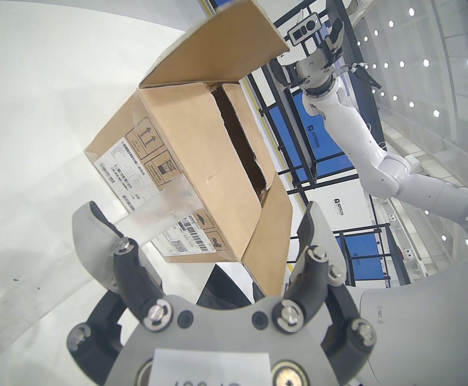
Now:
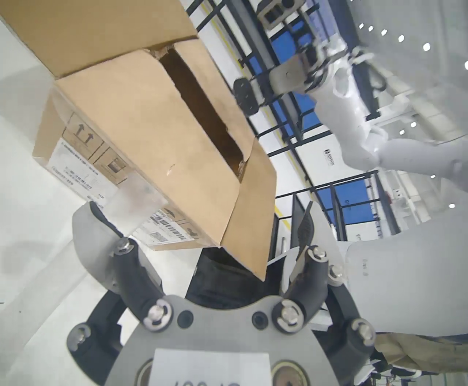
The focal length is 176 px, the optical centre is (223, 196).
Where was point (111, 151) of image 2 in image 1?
[166, 154]
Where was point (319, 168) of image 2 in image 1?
[329, 215]
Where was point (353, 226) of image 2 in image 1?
[362, 282]
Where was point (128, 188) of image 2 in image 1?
[169, 190]
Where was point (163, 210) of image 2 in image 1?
[194, 216]
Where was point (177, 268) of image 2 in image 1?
[185, 286]
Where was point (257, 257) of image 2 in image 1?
[273, 283]
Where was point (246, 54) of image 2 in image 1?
[267, 105]
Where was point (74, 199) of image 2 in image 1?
[108, 196]
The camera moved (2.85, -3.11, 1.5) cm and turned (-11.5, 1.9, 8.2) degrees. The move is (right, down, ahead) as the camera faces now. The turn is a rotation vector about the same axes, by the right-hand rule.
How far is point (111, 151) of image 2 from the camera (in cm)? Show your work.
Match in image 1: (166, 154)
Lens distortion: small
With the camera's turn undone = (166, 154) rotated by (11.5, -1.9, -8.2) degrees = (147, 124)
Shift in x = 147 - 111 = 36 px
Pixels from centre = 147 - 223 = -76 px
Depth = (focal length · move right - pixels from centre · move ahead) / shift = (176 · 2.85 - (-76) · 1.5) / 36 = (501.6 - (-114)) / 36 = 615.6 / 36 = 17.1 cm
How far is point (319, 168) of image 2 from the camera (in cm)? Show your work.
Match in image 1: (329, 215)
Lens distortion: small
With the camera's turn undone = (329, 215) rotated by (11.5, -1.9, -8.2) degrees = (321, 165)
Shift in y = 165 - 168 = -3 px, too small to triangulate
Depth by eye ≈ 326.5 cm
